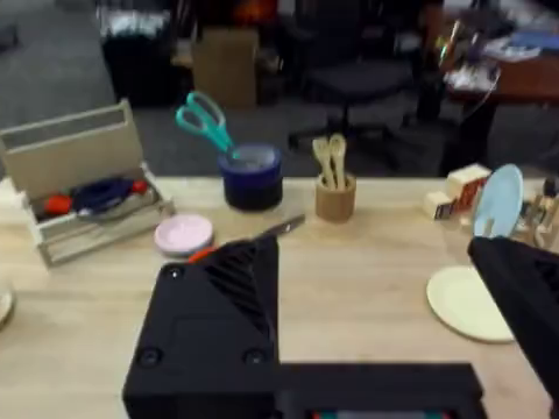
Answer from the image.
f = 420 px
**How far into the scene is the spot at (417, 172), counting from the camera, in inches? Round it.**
93 inches

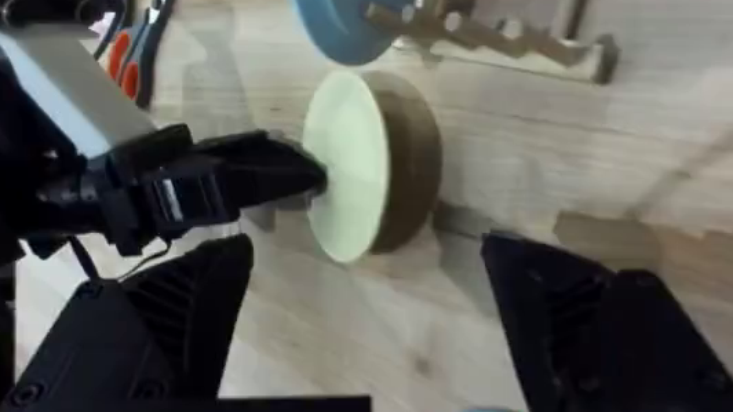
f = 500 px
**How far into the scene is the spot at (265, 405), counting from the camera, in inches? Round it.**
4 inches

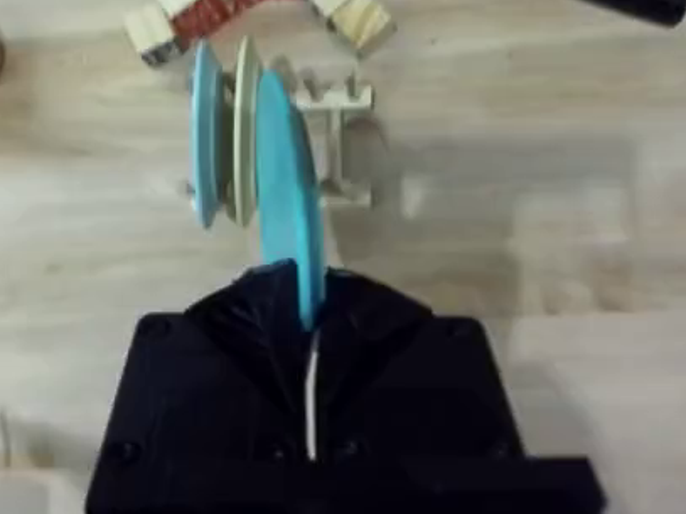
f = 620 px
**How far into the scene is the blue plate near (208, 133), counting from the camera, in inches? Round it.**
13 inches

